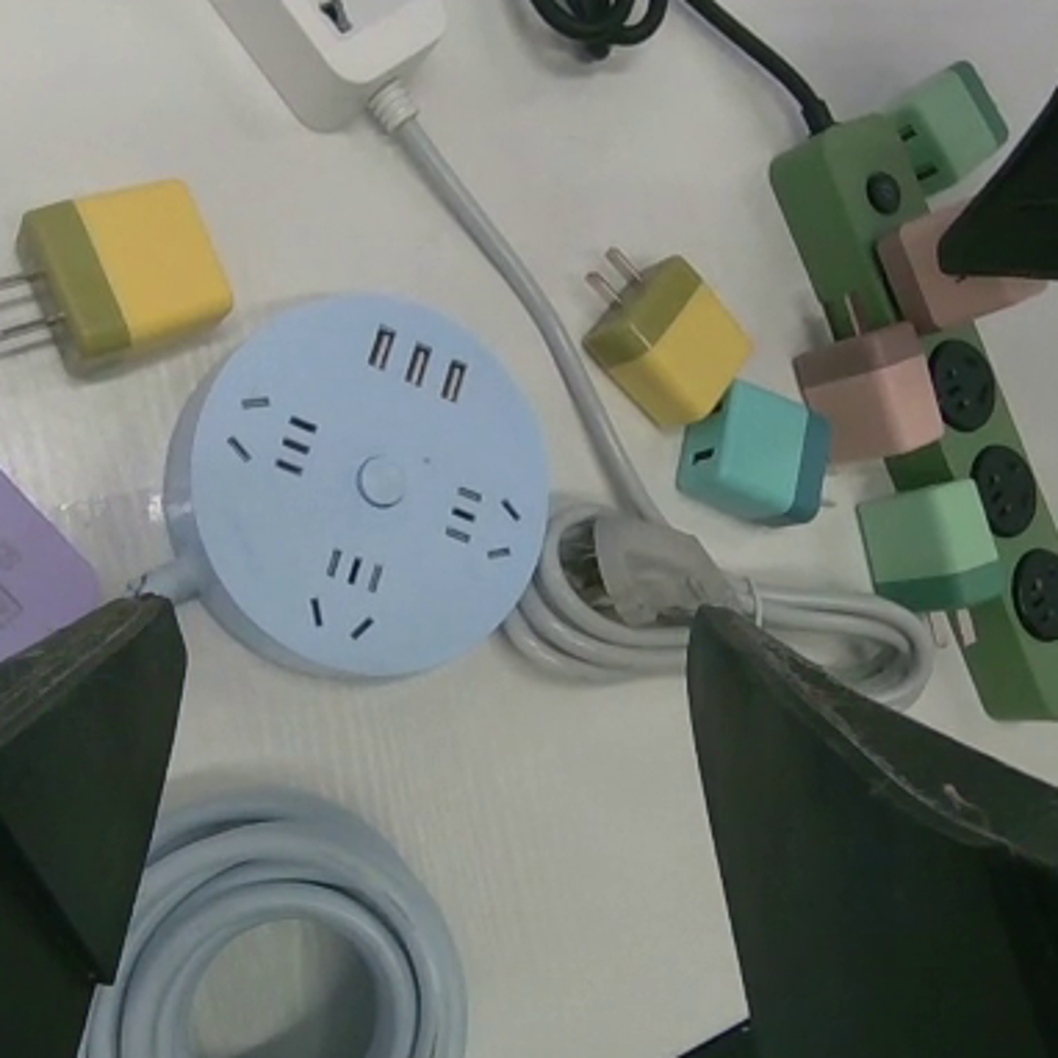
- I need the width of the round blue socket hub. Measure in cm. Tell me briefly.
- Around 10.9 centimetres across.
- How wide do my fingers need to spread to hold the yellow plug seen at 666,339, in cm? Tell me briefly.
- About 6.1 centimetres, judging by the image.
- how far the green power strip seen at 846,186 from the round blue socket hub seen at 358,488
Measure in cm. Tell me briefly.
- approx 23.2 centimetres
